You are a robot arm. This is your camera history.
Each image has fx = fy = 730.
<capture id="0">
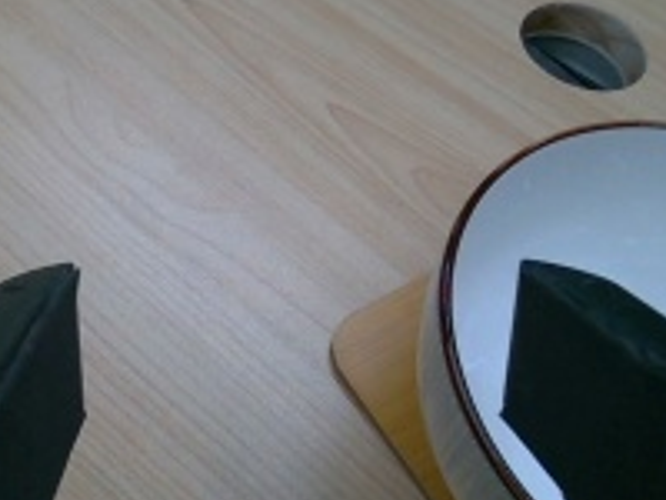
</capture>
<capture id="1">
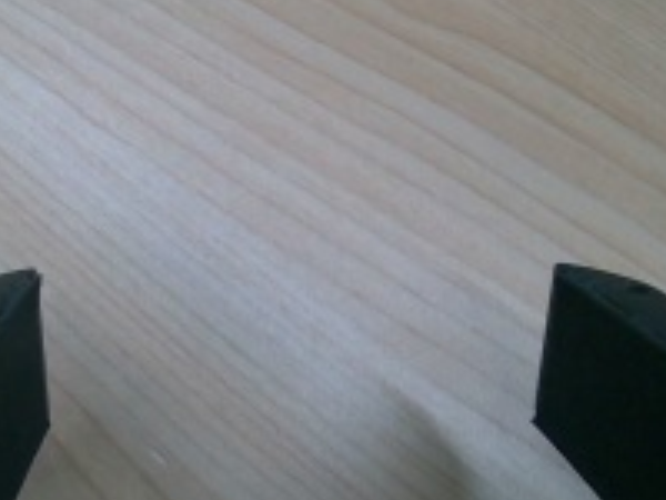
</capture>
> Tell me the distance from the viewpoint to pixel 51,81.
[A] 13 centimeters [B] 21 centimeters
A
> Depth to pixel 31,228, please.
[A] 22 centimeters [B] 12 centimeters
B
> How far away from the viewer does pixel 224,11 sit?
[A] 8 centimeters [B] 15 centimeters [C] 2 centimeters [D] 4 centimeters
B
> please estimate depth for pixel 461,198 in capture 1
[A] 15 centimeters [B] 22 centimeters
A
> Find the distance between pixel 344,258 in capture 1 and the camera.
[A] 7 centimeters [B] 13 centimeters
B
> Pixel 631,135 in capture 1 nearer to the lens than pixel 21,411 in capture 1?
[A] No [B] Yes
A
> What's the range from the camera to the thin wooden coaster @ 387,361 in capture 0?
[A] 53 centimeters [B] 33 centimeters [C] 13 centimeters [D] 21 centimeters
D
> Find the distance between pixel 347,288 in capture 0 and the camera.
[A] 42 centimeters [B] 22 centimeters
B
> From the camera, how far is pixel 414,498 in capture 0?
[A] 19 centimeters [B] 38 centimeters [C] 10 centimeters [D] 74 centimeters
A
